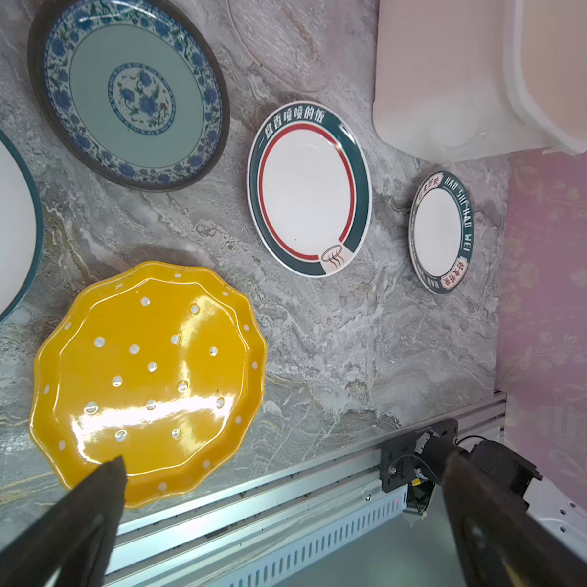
The direction the white plastic bin at 485,68 must move sideways to be horizontally centred in the image is left.
The side of the image the white dark-rimmed plate at 308,169 must move toward to reach the teal patterned plate at 129,84 is the left.
Toward the white plastic bin at 485,68, the white dark-rimmed plate at 308,169 must move in the image in this vertical direction: up.
